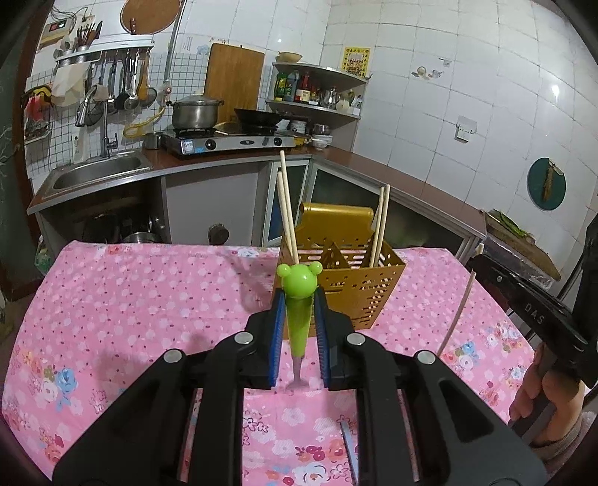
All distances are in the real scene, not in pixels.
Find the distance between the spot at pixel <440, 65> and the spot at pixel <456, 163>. 74 centimetres
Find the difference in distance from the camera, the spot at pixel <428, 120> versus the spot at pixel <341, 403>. 107 centimetres farther.
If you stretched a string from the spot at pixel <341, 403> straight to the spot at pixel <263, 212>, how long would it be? Around 122 centimetres.
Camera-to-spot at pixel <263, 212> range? Roughly 136 centimetres from the viewpoint.
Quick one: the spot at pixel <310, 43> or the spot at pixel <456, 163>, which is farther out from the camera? The spot at pixel <310, 43> is further away.
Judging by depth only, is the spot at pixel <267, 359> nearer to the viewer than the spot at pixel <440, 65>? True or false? true
